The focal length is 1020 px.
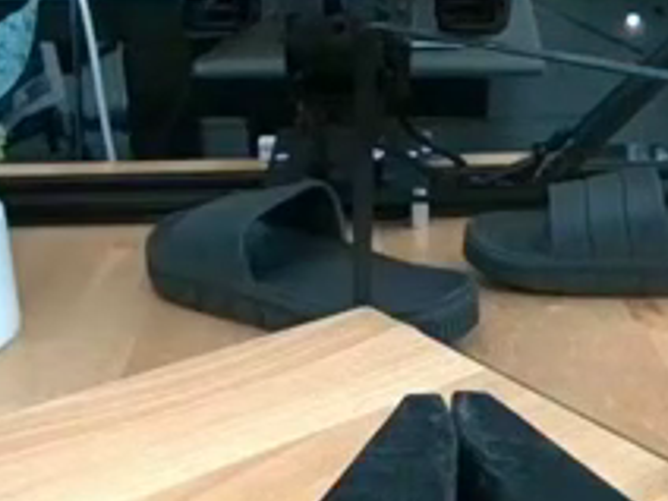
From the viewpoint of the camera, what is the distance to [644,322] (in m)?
0.585

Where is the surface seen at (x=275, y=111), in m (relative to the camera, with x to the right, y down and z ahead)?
(-0.061, -0.146, 1.079)

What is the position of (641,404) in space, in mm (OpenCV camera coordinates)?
(151, 76, 497)

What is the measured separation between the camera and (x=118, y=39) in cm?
108.2

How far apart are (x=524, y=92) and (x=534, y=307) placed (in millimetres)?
485

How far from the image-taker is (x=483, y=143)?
3.258 feet

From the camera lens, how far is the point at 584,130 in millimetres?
764

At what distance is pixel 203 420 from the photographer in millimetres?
404

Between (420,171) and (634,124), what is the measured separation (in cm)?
18.7

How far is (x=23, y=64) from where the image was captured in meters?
0.565

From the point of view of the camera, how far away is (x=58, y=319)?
0.616 m

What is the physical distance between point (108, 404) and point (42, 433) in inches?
1.18

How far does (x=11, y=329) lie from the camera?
1.939 ft

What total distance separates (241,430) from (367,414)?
50 mm

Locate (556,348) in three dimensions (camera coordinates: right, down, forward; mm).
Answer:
(122, 53, 557)

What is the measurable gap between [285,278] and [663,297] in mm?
230

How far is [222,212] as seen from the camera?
2.059ft
